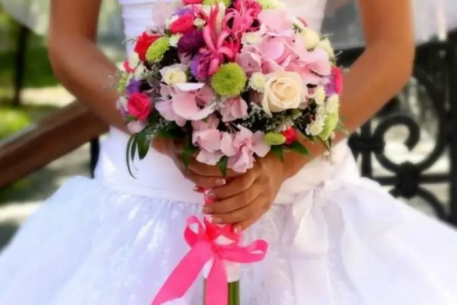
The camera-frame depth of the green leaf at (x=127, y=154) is 120 cm.
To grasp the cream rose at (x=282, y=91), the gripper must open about 6 cm.
